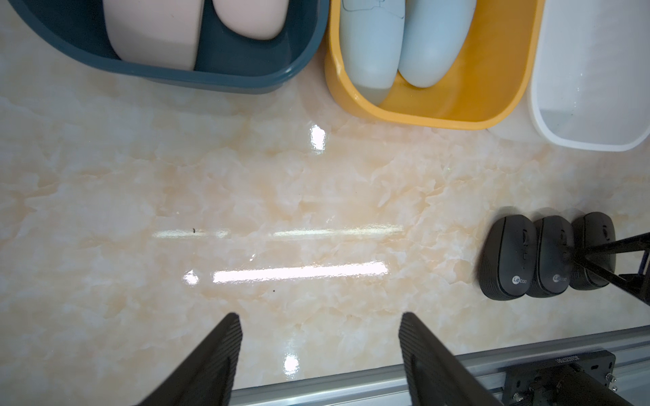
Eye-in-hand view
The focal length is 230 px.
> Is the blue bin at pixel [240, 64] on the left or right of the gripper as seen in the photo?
Left.
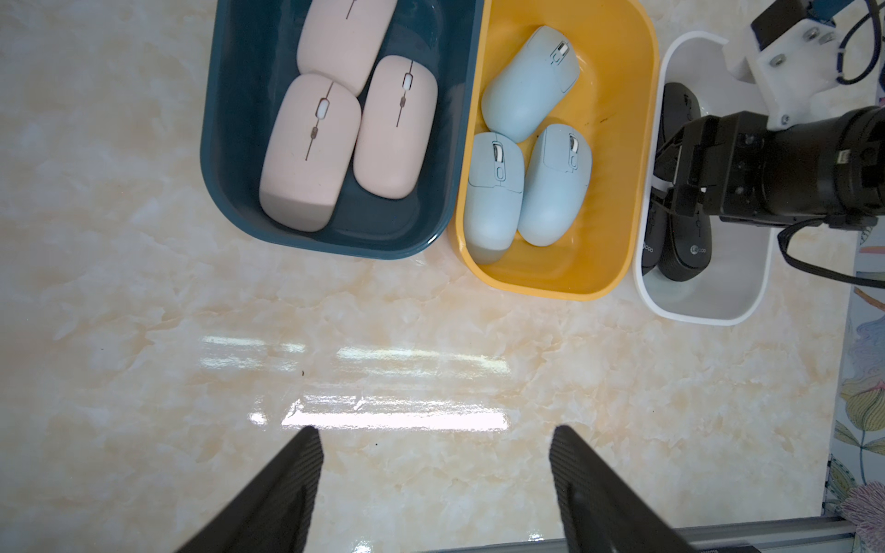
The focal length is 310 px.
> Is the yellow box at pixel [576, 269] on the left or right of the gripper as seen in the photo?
Right.
